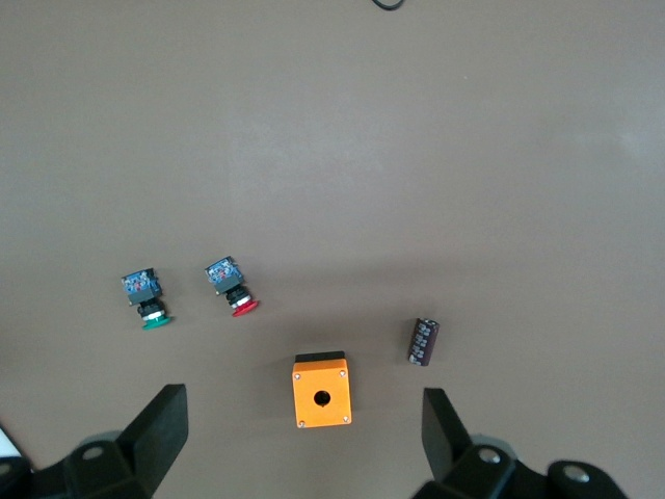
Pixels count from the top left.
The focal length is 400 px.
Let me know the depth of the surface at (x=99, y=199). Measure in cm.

~54 cm

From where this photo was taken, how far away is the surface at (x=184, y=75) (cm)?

~52 cm

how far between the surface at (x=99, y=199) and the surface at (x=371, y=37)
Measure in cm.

~42 cm

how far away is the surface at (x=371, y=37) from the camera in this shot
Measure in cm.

~53 cm

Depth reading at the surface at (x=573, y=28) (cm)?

~54 cm

